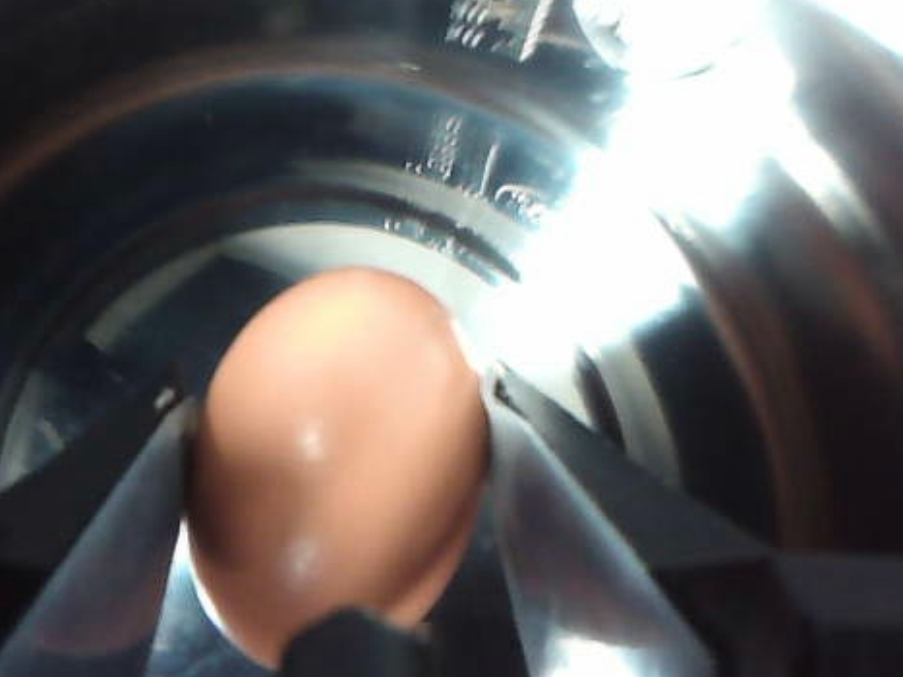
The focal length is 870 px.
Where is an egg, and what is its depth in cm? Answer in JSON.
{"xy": [337, 465], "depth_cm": 10.4}
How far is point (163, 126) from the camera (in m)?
0.205
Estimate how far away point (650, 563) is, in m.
0.080
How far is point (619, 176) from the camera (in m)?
0.179
